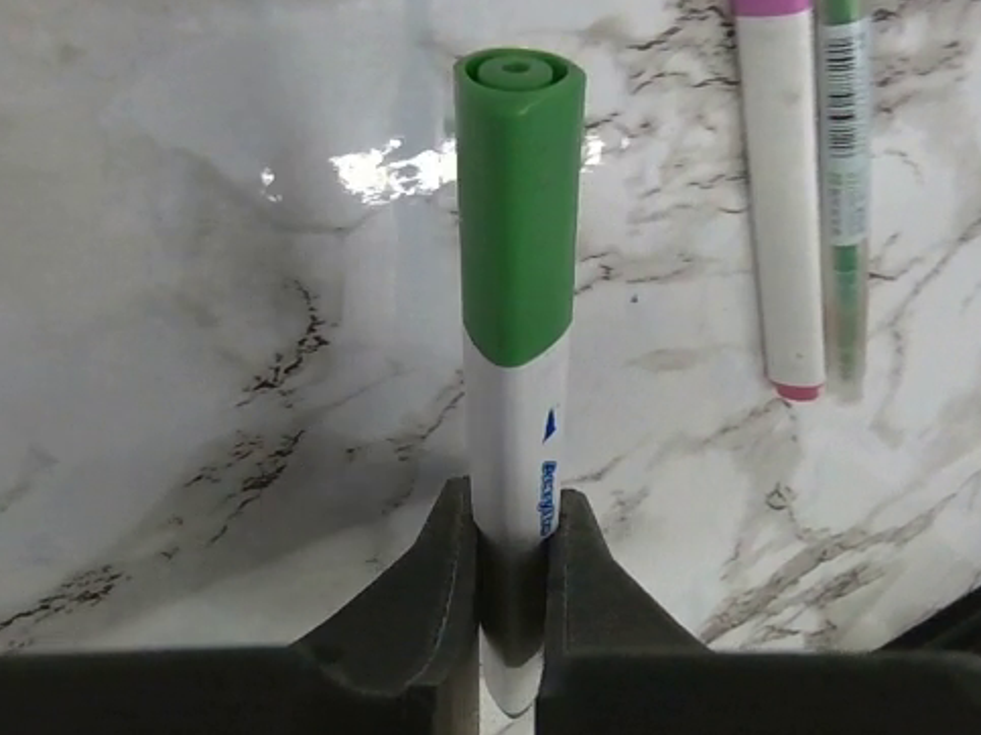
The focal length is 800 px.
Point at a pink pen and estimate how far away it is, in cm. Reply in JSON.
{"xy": [785, 124], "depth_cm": 14.6}
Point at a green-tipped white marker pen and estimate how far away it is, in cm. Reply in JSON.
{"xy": [516, 94], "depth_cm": 6.7}
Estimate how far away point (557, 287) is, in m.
0.082
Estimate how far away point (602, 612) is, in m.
0.087
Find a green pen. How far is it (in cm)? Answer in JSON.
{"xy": [837, 13], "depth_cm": 14.2}
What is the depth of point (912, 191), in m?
0.192
